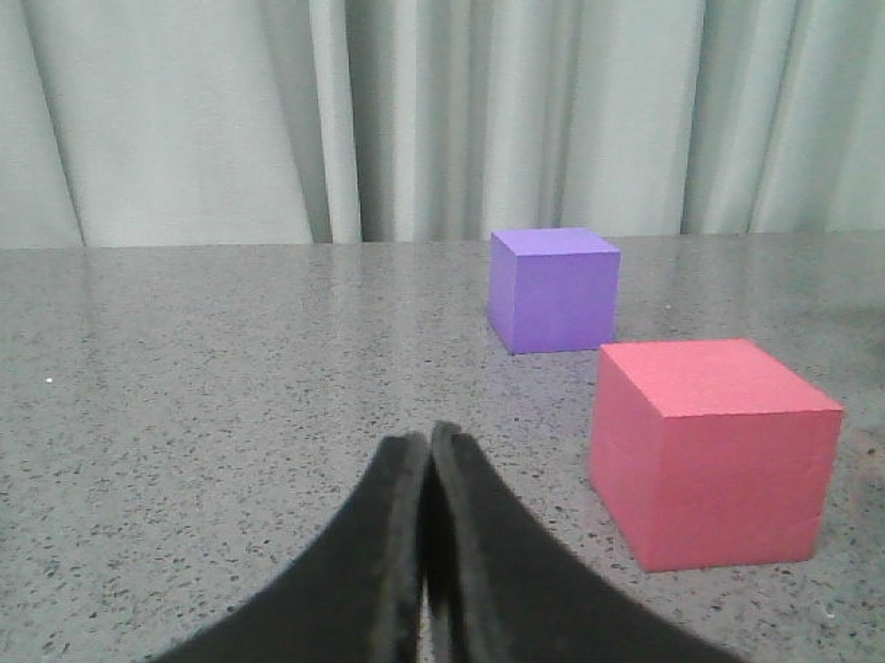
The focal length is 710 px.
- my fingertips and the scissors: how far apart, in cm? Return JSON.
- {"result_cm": null}
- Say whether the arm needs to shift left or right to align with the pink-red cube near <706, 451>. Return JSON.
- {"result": "right"}
